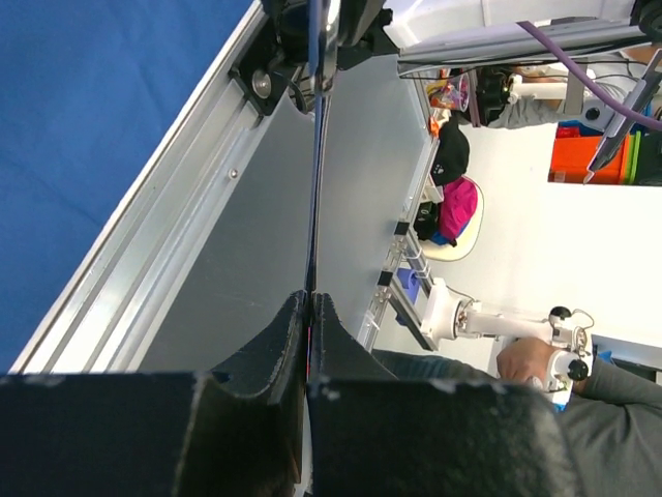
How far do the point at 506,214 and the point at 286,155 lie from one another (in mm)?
2150

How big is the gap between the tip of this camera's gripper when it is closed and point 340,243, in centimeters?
50.7

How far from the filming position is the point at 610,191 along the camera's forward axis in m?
2.255

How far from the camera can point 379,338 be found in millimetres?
957

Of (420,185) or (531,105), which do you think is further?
(531,105)

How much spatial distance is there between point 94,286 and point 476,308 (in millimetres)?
915

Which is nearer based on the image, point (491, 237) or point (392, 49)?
point (392, 49)

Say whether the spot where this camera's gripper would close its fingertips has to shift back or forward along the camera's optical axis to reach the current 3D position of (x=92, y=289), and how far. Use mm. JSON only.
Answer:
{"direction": "forward", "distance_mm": 168}

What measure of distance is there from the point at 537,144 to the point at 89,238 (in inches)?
109.64

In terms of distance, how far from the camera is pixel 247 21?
42.0 centimetres

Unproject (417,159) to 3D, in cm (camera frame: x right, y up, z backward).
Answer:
(19.8, 20.8, -90.9)

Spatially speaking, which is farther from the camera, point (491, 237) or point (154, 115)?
point (491, 237)

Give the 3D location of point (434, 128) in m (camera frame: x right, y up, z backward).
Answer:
(0.256, 0.300, -0.978)

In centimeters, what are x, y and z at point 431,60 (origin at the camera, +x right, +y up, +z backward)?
(18.3, 34.3, -72.0)

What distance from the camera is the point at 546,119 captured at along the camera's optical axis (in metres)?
1.325

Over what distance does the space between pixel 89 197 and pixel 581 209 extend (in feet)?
8.278

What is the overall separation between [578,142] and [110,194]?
116.61 inches

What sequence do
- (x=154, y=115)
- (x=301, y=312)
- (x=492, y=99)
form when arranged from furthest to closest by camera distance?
(x=492, y=99) > (x=154, y=115) > (x=301, y=312)

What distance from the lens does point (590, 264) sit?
2.086m

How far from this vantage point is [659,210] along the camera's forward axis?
2.114m

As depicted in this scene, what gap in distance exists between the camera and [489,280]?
7.193ft

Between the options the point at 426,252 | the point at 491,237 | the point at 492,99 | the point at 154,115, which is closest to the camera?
the point at 154,115

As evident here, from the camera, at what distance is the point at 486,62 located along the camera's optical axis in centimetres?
69.0

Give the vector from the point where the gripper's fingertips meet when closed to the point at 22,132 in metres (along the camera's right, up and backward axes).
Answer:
(-0.196, 0.096, -0.114)

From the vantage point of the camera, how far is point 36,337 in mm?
287

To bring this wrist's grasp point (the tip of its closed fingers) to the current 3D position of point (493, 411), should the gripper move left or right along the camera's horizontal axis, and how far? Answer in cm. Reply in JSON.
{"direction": "right", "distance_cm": 1.8}

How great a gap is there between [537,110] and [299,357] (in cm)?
150.5
